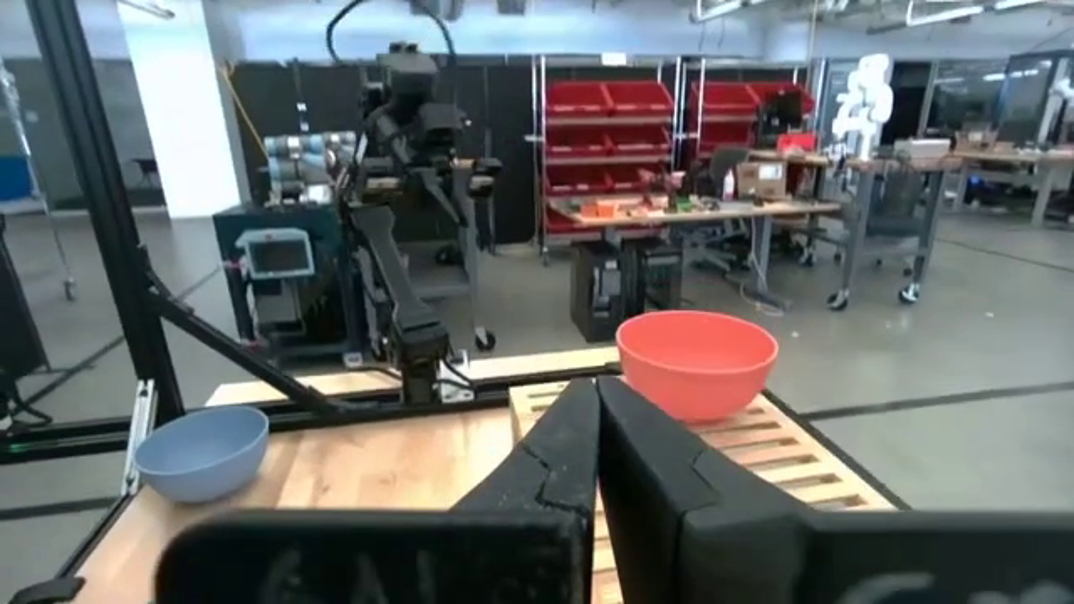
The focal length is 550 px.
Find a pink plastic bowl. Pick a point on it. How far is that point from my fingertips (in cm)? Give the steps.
Where the fingertips would meet: at (596, 397), depth ≈ 10.9 cm
Pink plastic bowl: at (698, 354), depth ≈ 57.6 cm
Ahead = object depth - fingertip depth = 57.6 - 10.9 = 46.7 cm
Right of the fingertips ≈ 15.4 cm
Down from the fingertips ≈ 3.5 cm
Distance = sqrt(ahead^2 + right^2 + down^2) = sqrt(46.7^2 + 15.4^2 + 3.5^2) = 49.3 cm
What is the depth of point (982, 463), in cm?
198.1
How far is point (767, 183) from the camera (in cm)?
291.2
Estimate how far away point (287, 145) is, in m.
2.581
